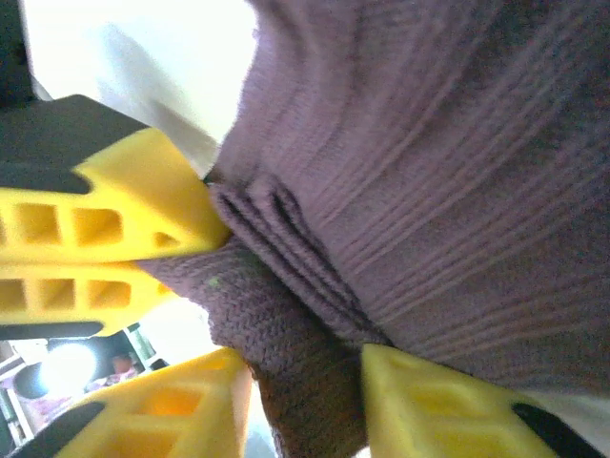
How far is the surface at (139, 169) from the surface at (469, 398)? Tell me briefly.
About 8.6 cm apart.

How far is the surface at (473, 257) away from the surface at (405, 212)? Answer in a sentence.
It's about 1.4 cm.

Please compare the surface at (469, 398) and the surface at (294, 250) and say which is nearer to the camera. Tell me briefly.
The surface at (469, 398), it seems.

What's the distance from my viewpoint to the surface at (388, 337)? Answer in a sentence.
The depth is 8.7 cm.

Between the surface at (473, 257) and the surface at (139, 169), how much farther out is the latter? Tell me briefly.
Around 2.6 cm, I think.

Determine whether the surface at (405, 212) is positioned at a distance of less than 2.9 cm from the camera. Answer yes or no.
no

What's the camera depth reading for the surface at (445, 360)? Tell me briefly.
Looks like 7.8 cm.

